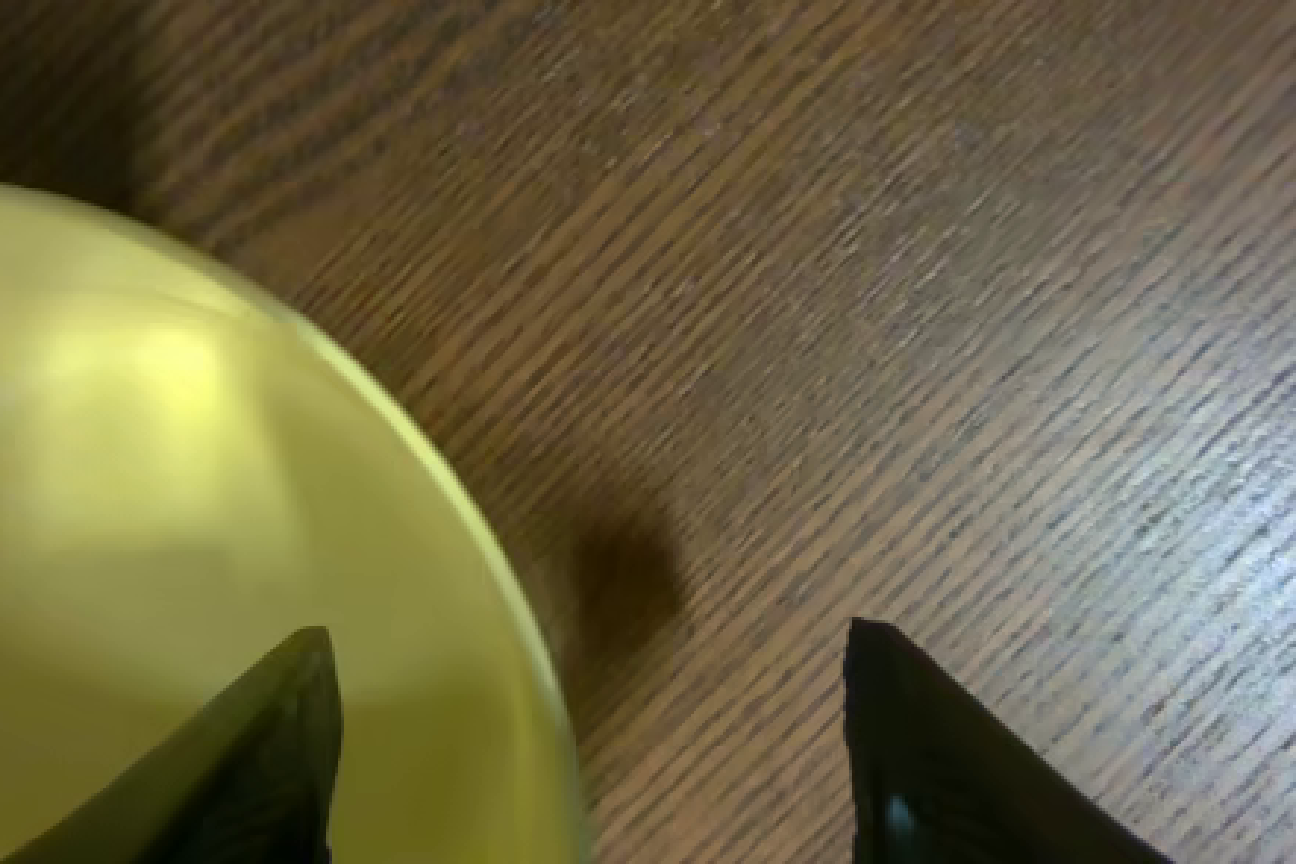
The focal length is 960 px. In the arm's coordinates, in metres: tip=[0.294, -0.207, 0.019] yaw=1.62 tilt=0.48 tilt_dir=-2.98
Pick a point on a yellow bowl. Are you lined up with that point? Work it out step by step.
Yellow bowl: pixel (27, 471)
Spot straight below the gripper: (582, 610)
Error right in the picture ≈ -0.072 m
Error up in the picture ≈ 0.017 m
Picture right, in the arm's axes = (cos(yaw), sin(yaw)) = (cos(1.62), sin(1.62)) = (-0.049, 0.999)
Picture up, in the arm's axes = (-sin(yaw), cos(yaw)) = (-0.999, -0.049)
Move = error right × picture right + error up × picture up = -0.072 × (-0.049, 0.999) + 0.017 × (-0.999, -0.049) = (-0.013, -0.073) m
Target = tip + move = (0.294, -0.207) + (-0.013, -0.073) = (0.281, -0.280) m
Length of the move = √((-0.013)² + (-0.073)²) = 0.074 m
Lined up (within 0.02 m)? 0.074 ≥ 0.02, so no
